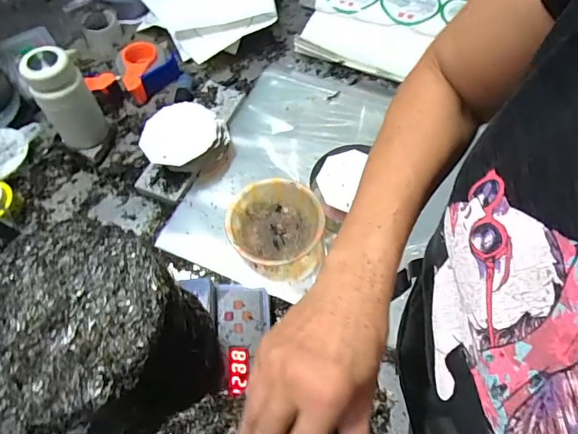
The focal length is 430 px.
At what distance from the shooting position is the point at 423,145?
34.7 centimetres

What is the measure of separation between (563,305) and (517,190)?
6.2 cm

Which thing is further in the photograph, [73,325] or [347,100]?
[347,100]

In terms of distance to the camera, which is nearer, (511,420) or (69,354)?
(511,420)

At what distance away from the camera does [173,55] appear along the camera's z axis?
1.15m

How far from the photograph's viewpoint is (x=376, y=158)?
0.36 metres

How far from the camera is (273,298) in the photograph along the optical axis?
811 mm

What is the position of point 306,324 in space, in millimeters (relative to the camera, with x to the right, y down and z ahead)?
(12, 73, 291)

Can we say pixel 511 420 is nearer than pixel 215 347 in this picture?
Yes

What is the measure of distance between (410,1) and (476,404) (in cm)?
116.0

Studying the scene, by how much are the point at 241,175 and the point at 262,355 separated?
0.68 m

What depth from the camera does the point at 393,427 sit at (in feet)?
2.33

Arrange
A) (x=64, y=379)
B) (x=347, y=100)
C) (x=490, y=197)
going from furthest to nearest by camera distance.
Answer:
(x=347, y=100), (x=64, y=379), (x=490, y=197)

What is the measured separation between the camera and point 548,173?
214mm

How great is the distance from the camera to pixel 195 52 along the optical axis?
112.7 cm

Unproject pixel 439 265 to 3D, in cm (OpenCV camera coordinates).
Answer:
(12.4, 4.0, 35.6)

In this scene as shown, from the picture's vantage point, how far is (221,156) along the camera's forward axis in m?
0.93

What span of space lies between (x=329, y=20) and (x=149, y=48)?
0.48 metres

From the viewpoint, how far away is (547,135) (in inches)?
8.54

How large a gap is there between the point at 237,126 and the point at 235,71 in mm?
211

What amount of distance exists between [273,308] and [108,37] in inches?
34.36

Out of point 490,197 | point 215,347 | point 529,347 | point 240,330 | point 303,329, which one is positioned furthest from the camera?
point 240,330

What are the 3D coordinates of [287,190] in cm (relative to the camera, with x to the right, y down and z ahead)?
(-0.3, -5.4, 86.9)
